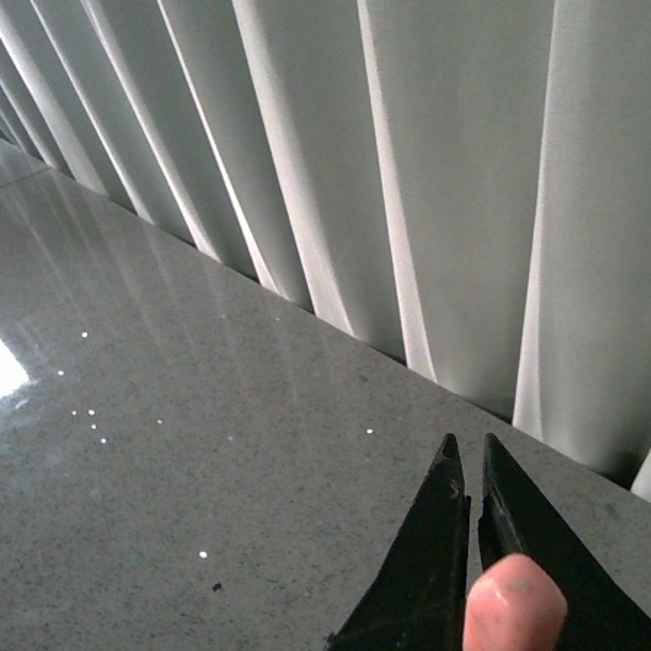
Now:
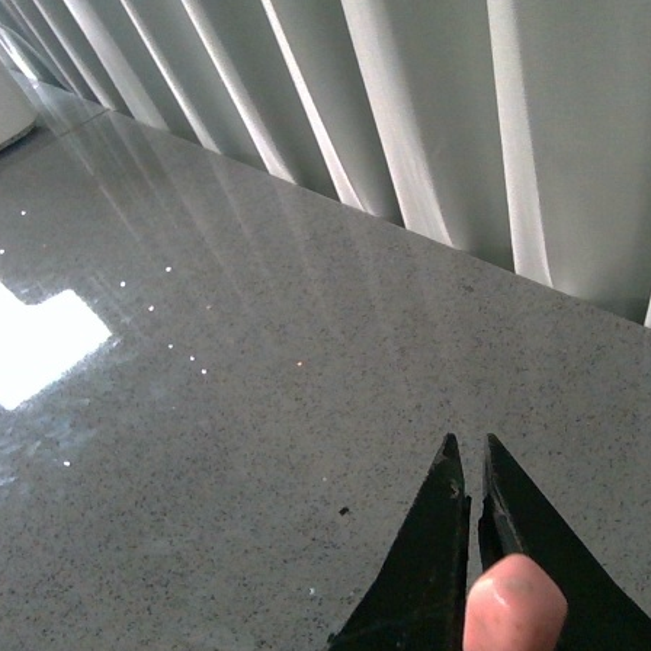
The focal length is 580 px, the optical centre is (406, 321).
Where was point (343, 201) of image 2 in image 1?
[262, 284]
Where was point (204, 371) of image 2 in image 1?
[103, 440]
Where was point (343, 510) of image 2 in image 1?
[216, 586]
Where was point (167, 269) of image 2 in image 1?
[84, 335]
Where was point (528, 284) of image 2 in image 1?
[416, 378]
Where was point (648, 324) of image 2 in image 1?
[515, 425]
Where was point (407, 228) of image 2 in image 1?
[316, 316]
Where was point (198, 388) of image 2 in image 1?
[94, 457]
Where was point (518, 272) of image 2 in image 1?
[409, 367]
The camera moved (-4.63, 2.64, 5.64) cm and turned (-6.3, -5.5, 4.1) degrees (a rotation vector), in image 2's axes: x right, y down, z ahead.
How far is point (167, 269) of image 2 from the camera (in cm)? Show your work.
In image 1: (84, 335)
Lens distortion: small
Corrected for the turn = (84, 335) rotated by (6.3, 5.5, -4.1) degrees = (152, 292)
Shift in y = 292 - 269 = 23 px
Pixels from centre = 292 - 321 = -29 px
Depth = (focal length · move down - pixels from centre · move ahead) / shift = (580 · 2.64 - (-29) · 5.64) / 23 = (1531.2 - (-163.56)) / 23 = 1694.76 / 23 = 73.7 cm
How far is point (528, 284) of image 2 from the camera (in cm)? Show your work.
In image 1: (416, 378)
Lens distortion: small
Corrected for the turn = (416, 378) rotated by (6.3, 5.5, -4.1) degrees = (474, 311)
Shift in x = 474 - 528 = -54 px
Pixels from centre = 474 - 406 = 68 px
Depth = (focal length · move right - pixels from centre · move ahead) / shift = (580 · (-4.63) - 68 · 5.64) / (-54) = (-2685.4 - 383.52) / (-54) = -3068.92 / (-54) = 56.8 cm
